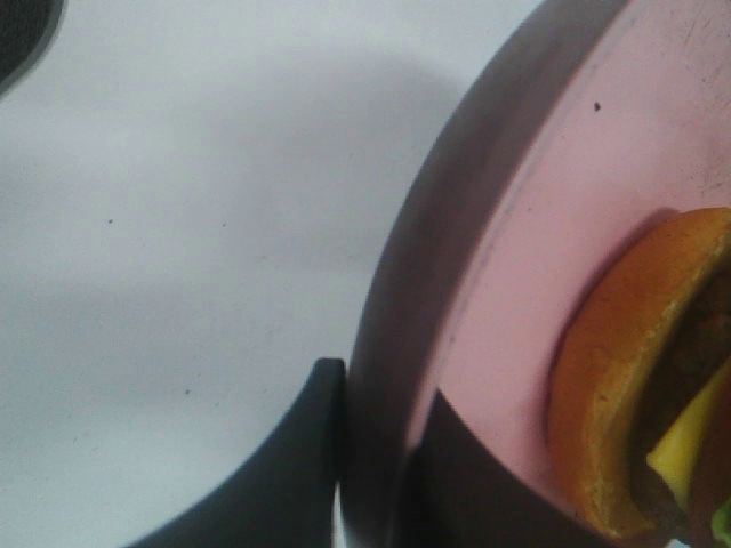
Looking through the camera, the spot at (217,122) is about 9.0 inches away.
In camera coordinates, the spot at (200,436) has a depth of 10.6 inches.
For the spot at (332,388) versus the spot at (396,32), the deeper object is the spot at (396,32).
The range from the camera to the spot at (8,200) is 7.6 inches.
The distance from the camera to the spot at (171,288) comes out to 9.3 inches.
